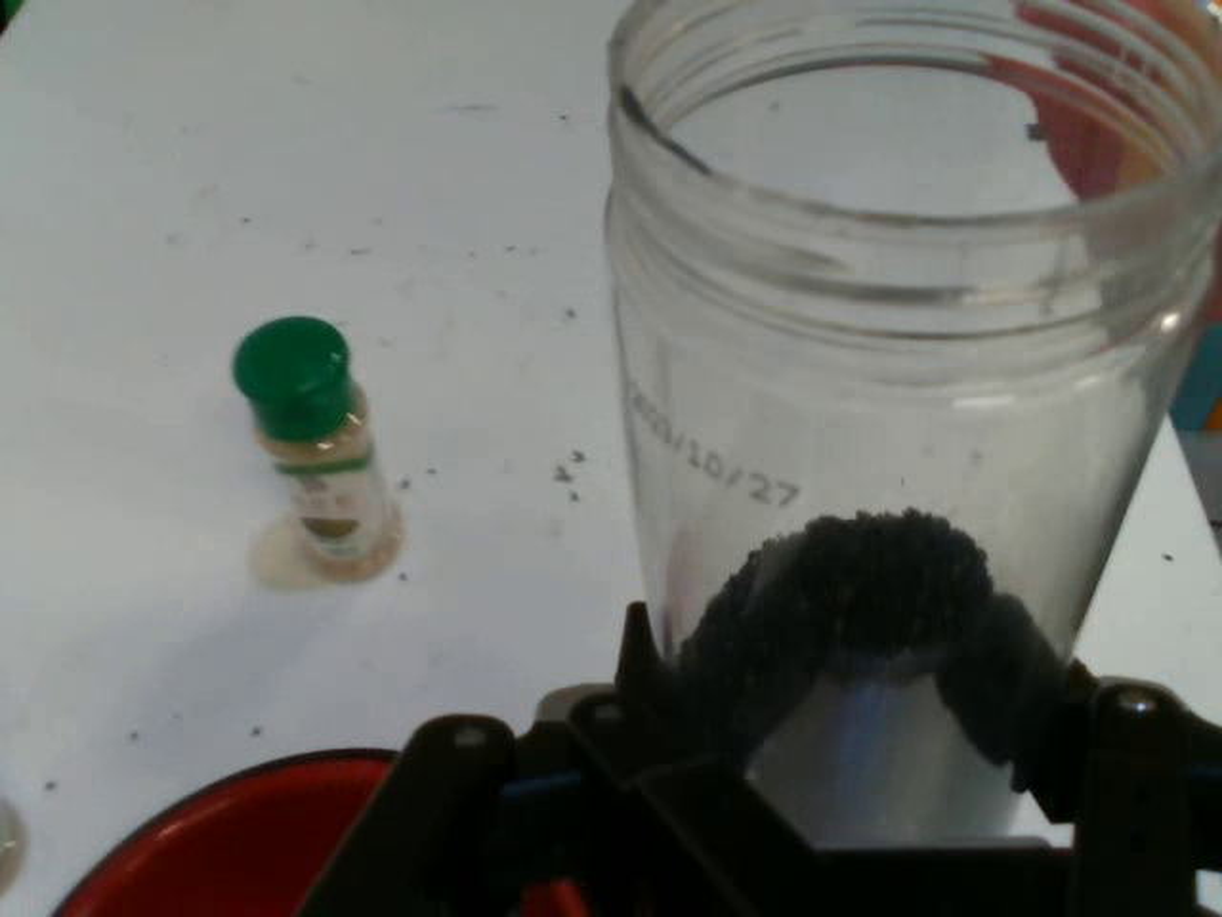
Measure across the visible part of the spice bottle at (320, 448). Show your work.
True size: about 3.2 cm
Opposite edges: (275, 467), (369, 429)
Size in pixels = sqrt((369 - 275)^2 + (467 - 429)^2) = 101 px
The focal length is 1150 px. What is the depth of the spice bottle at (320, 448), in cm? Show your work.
Depth = focal length * true size / size in pixels = 1150 * 3.2 / 101 = 36.4 cm
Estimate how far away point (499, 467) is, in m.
0.458
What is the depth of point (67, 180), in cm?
59.4
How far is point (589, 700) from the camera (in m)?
0.142
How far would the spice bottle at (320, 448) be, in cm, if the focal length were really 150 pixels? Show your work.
Depth = focal length * true size / size in pixels = 150 * 3.2 / 101 = 4.8 cm
